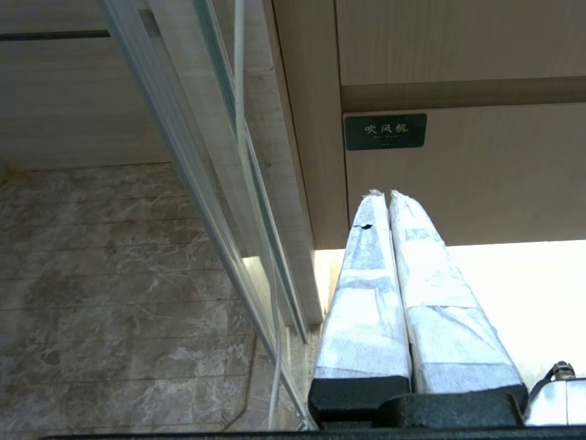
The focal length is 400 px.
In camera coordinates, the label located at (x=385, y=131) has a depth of 0.491 m.
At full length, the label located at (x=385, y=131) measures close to 0.101 m.
